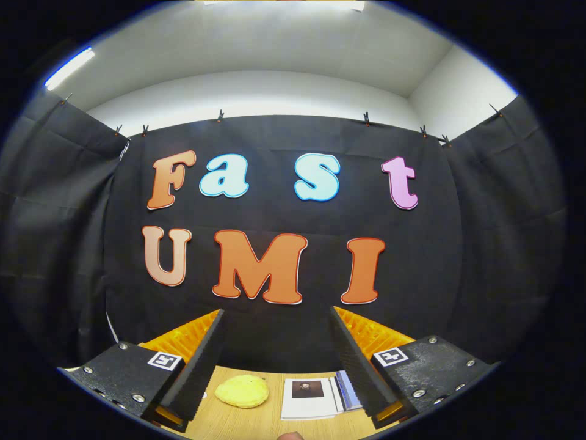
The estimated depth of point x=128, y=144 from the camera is 105.6 centimetres.
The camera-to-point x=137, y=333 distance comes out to 67.6 centimetres.
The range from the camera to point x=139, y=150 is 104.0 centimetres.
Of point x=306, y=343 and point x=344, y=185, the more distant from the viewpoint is point x=344, y=185.
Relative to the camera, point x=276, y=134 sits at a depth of 103.2 centimetres.
